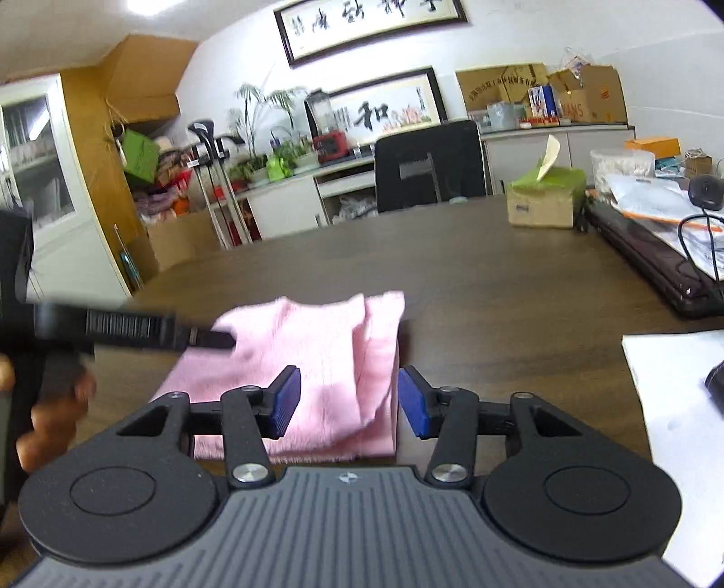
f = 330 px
Who's farther from the camera here, the spot at (625,250) or the spot at (326,231)?
The spot at (326,231), I'd say.
Who's farther from the camera here, the spot at (548,314) or the spot at (128,286)?
The spot at (128,286), I'd say.
Who's farther from the camera here, the spot at (565,362) or the spot at (160,186)?
The spot at (160,186), I'd say.
How far does the camera sit from the spot at (192,128), in centimetres?
Estimated at 140.0 cm.
dist the spot at (128,286) to the spot at (625,250), in centimetres?
I'd say 172.7 cm.
what is distance between the spot at (326,231) and the spot at (565,362)
Report lengths in centimetres.
It comes to 50.5 cm.
Can you estimate how far the spot at (548,314) is from the spot at (192,128), in centimetres?
approx 173.3 cm
